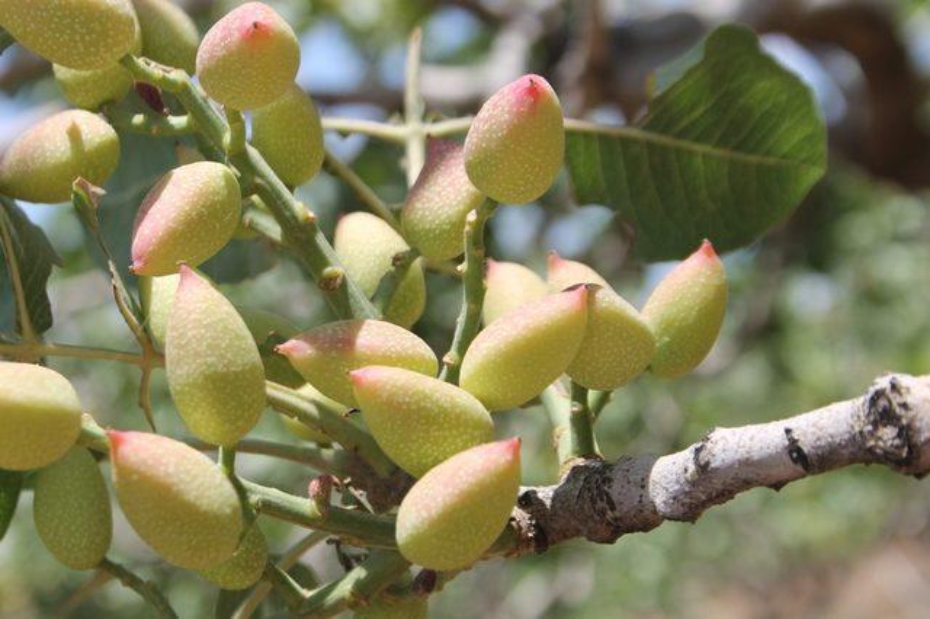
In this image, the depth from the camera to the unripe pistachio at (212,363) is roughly 21.7 cm.
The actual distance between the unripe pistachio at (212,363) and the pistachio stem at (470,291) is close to 3.6 cm.
